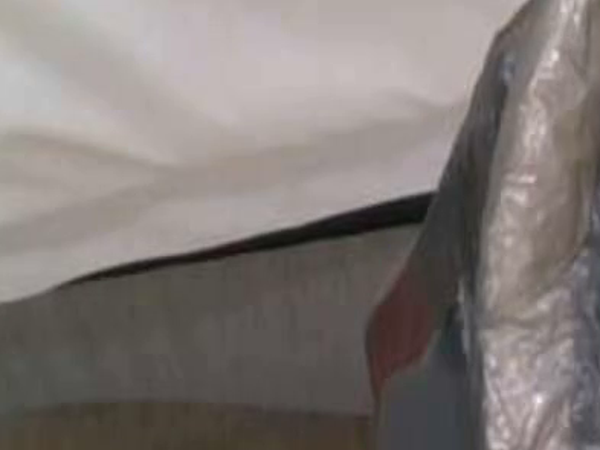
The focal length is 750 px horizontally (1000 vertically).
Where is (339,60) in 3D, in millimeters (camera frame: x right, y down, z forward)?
(17, -48, 298)

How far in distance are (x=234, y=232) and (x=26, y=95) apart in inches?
4.32

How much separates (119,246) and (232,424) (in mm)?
261

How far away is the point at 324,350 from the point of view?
0.558 meters

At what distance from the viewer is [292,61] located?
30.0 cm

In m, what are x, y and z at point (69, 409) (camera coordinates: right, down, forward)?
(-0.187, 0.117, 0.647)

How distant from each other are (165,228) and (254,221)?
0.042m

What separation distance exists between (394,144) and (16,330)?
36.6 centimetres

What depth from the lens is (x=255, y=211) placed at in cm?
36.6

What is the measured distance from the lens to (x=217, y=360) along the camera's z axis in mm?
584

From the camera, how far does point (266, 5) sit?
0.285 m

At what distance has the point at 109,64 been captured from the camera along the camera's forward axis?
0.300 m

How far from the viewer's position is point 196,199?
14.07 inches

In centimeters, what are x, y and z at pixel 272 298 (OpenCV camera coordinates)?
(-1.7, 4.0, 53.0)

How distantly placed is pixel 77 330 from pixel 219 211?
0.843 ft

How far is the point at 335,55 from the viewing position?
11.71 inches

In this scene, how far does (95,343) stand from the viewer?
1.934ft

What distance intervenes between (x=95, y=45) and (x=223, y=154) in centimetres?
6.1
